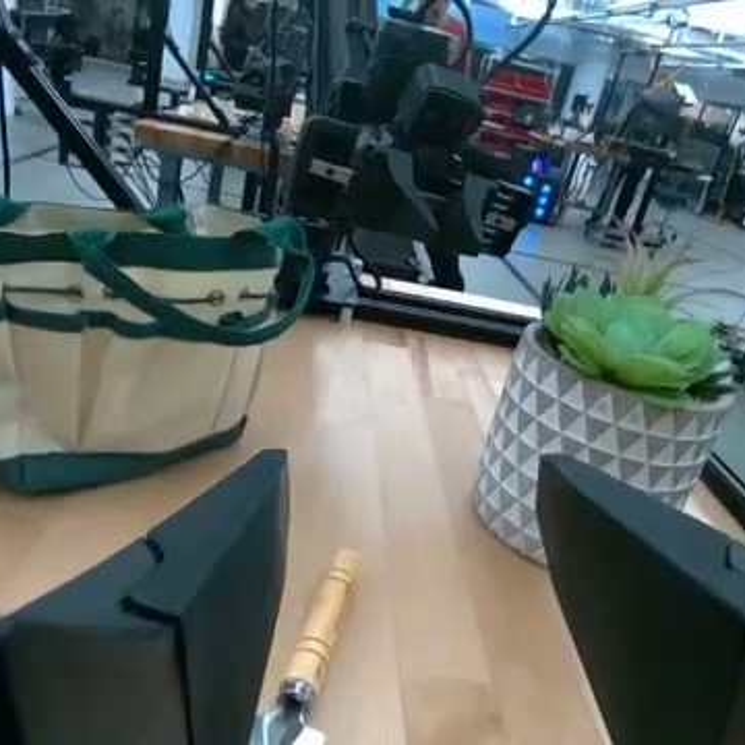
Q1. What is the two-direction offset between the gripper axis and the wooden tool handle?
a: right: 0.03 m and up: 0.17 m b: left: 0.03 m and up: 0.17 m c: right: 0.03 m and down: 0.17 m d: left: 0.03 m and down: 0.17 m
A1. d: left: 0.03 m and down: 0.17 m

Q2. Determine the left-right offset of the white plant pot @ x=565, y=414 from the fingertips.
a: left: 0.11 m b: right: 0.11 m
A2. b: right: 0.11 m

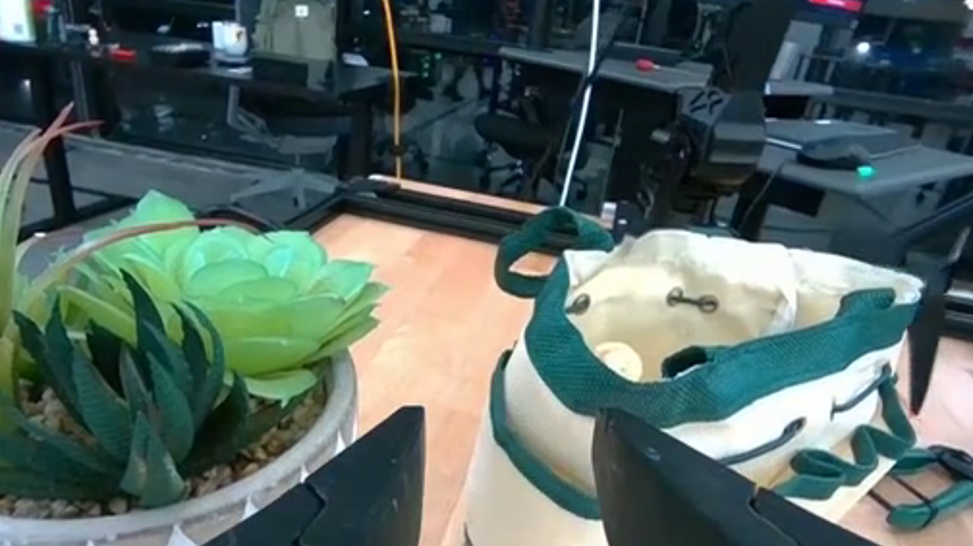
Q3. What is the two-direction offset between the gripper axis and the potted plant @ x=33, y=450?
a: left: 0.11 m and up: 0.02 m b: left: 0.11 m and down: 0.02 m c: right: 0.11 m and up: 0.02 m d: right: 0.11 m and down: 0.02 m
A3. b: left: 0.11 m and down: 0.02 m

